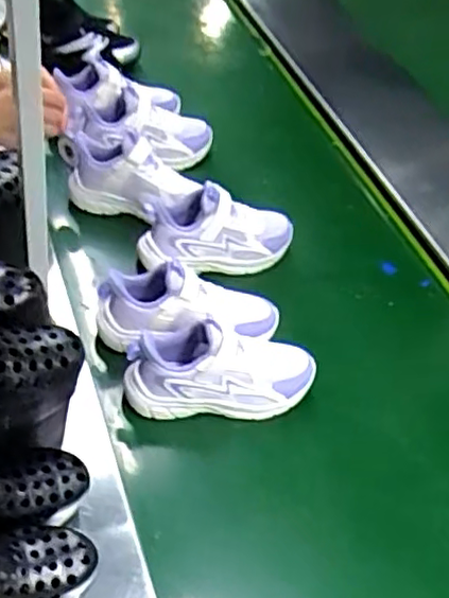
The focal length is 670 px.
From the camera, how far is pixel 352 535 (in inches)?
27.07

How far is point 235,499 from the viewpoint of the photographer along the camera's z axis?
719 millimetres

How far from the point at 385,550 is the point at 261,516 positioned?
5.14 inches

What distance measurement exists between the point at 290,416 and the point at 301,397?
28 millimetres

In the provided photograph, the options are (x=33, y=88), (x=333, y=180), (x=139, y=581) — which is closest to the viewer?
(x=33, y=88)

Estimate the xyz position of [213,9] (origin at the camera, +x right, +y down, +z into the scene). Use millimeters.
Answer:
(-31, -710, 1777)

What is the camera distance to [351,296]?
0.989 m

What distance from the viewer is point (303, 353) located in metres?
0.836

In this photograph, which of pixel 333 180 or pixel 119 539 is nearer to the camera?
pixel 119 539

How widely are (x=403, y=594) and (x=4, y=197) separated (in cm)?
57.0

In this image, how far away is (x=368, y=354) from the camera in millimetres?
897

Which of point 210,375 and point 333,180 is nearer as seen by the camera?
point 210,375

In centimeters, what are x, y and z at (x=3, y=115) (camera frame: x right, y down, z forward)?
(-28.5, -23.5, 88.6)

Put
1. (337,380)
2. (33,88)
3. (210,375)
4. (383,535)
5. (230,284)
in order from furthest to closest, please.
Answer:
(230,284)
(337,380)
(210,375)
(383,535)
(33,88)

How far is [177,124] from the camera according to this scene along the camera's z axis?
1.147 meters

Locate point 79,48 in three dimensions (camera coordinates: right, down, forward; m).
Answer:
(-0.285, -0.482, 1.363)

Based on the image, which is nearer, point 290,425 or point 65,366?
point 65,366

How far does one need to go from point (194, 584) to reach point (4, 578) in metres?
0.216

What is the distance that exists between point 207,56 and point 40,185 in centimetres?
100.3

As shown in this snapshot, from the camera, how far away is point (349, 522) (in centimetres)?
69.9

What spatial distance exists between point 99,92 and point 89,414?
61.2 centimetres

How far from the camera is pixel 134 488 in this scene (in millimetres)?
735

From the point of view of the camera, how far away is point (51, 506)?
0.582m
